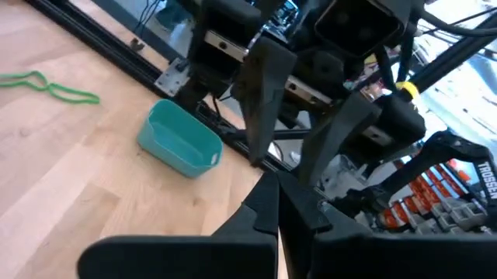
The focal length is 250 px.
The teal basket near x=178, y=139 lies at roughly 52.7 centimetres from the camera.
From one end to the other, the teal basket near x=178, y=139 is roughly 16.5 centimetres.
